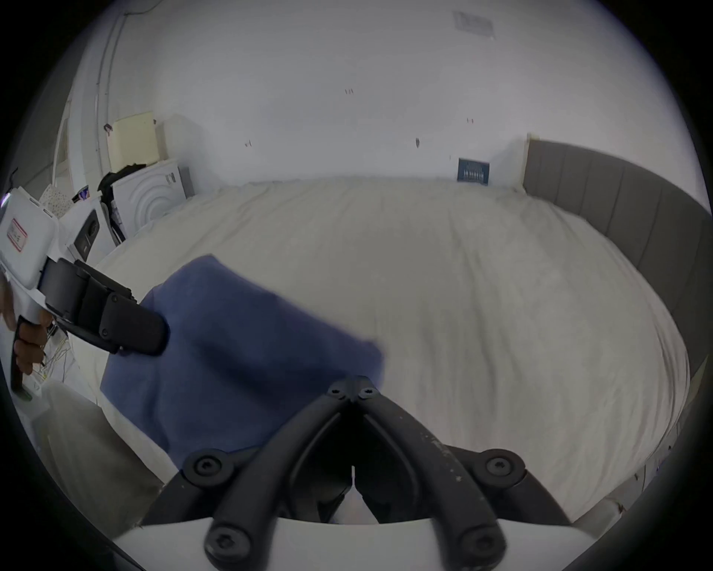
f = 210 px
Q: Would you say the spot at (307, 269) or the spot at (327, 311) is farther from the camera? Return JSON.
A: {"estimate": "spot at (307, 269)"}
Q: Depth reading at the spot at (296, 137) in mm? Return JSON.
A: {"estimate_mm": 952}
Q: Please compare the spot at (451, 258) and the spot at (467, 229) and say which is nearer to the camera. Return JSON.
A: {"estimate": "spot at (451, 258)"}
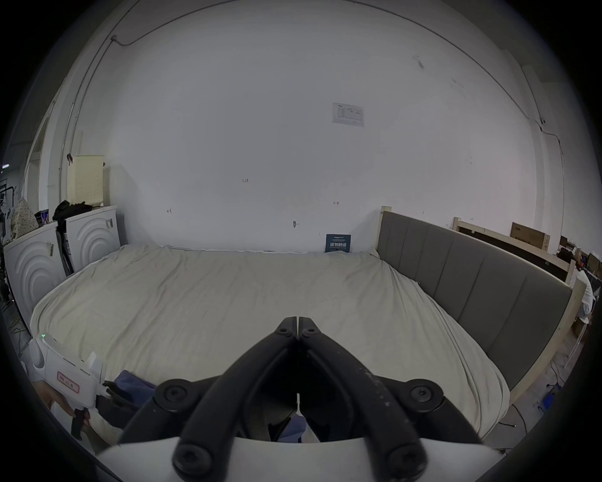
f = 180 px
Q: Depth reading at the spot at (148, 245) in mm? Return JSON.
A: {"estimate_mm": 1054}
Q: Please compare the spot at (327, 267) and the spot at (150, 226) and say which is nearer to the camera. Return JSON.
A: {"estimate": "spot at (327, 267)"}
